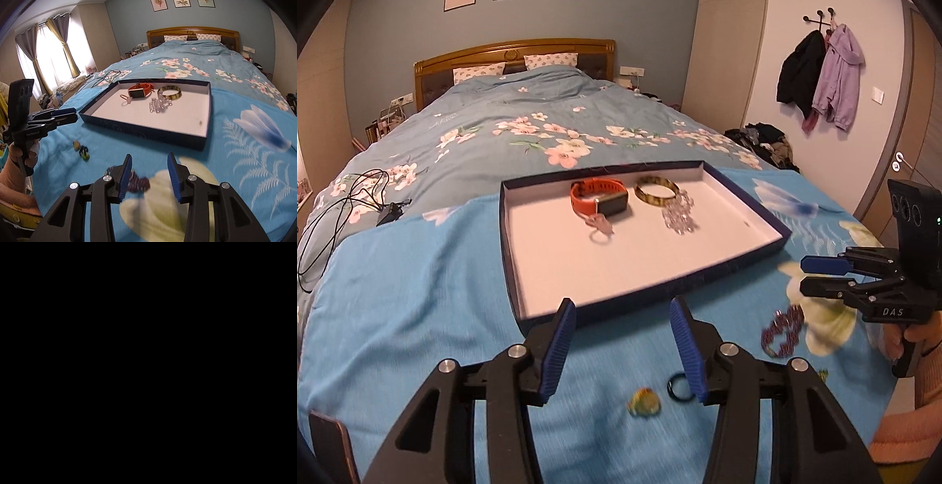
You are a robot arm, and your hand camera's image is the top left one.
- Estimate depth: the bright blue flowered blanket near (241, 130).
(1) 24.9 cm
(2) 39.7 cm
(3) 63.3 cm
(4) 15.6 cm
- (4)
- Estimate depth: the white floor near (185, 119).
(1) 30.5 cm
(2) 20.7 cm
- (2)
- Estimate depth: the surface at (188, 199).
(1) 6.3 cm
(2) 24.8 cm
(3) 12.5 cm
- (1)
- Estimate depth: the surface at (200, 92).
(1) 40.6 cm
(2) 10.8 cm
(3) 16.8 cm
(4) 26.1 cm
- (4)
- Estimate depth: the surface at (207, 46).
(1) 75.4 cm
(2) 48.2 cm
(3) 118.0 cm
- (3)
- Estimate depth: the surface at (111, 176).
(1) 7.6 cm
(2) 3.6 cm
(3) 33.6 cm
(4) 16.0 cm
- (1)
